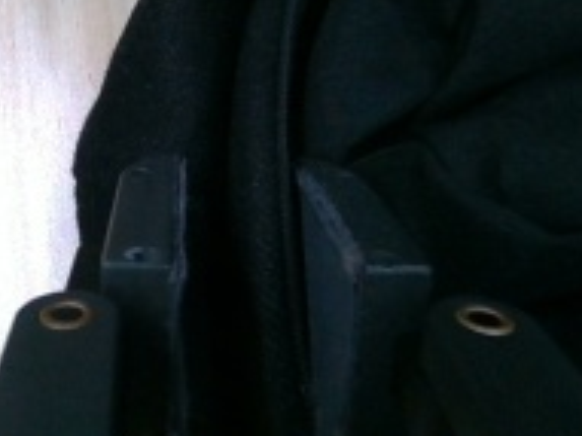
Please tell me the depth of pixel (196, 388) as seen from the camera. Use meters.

0.09 meters.

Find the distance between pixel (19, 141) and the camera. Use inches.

Close to 6 inches.

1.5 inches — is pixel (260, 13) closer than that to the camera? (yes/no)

no

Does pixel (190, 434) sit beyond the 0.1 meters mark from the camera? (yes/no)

no

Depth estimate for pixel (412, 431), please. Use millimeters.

I'd estimate 71 millimeters.

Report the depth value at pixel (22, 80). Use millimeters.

It's roughly 150 millimeters from the lens.

